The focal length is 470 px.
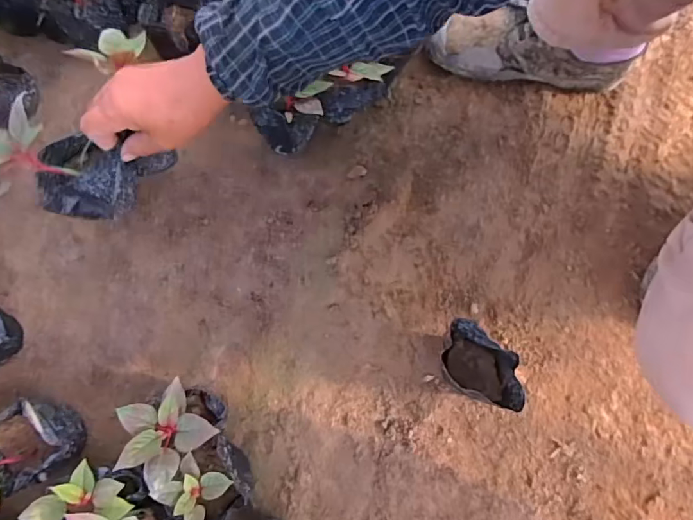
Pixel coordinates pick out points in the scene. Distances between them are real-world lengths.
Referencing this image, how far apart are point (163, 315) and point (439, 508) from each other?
35.9 cm

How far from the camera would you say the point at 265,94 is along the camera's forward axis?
386 millimetres

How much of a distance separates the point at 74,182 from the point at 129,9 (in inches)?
11.76

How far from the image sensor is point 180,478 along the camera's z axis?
1.337ft

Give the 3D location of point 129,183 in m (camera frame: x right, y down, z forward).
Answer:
(-0.222, -0.078, 0.470)

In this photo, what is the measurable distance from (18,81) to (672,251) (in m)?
0.66

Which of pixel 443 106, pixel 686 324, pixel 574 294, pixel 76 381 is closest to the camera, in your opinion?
pixel 686 324

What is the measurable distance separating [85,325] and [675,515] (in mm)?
651

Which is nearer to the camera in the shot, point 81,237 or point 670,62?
point 81,237

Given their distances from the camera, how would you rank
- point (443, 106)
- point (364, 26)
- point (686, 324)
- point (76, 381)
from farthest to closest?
point (443, 106) → point (76, 381) → point (364, 26) → point (686, 324)

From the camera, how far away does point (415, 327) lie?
53.8 centimetres

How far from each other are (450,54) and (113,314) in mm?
517

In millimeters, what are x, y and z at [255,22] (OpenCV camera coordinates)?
(-70, -181, 357)

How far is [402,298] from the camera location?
1.788ft

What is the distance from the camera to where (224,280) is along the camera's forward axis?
1.758 feet

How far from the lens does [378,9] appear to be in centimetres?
34.3

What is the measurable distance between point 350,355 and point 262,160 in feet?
0.85

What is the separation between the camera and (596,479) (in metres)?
0.51

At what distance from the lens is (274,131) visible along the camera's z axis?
0.55m

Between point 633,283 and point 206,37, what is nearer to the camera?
point 206,37

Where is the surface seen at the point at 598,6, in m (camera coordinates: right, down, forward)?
(0.246, -0.249, 0.483)

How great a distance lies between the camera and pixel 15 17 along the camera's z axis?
1.855 feet

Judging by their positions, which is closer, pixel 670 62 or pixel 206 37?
pixel 206 37
